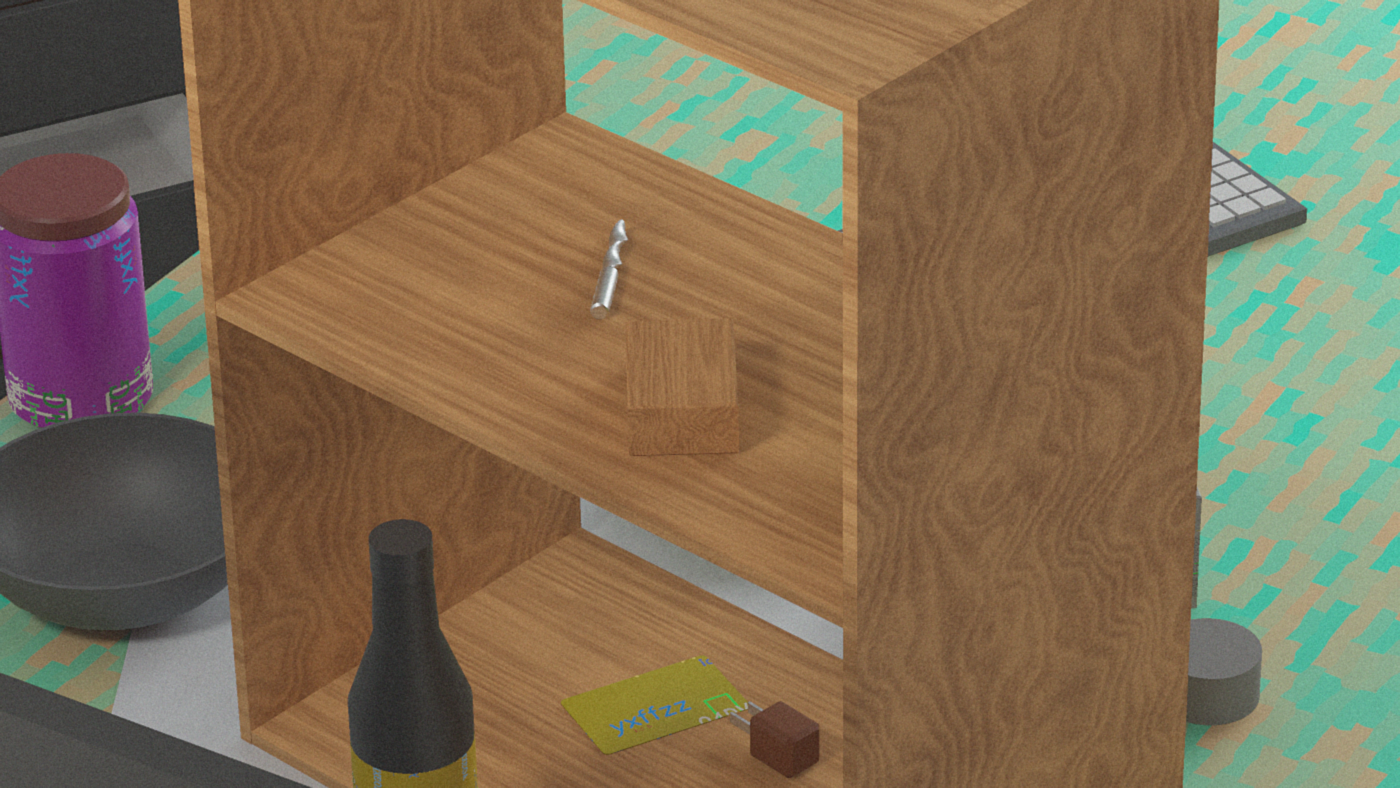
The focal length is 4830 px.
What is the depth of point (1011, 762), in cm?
227.5
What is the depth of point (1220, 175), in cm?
296.2
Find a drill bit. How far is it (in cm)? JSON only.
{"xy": [608, 273], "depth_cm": 236.5}
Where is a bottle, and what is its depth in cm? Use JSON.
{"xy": [409, 676], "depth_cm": 228.0}
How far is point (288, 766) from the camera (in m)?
2.496
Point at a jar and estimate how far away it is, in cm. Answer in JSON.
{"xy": [71, 291], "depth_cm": 271.0}
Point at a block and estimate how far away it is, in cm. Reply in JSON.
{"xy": [682, 387], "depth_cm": 224.1}
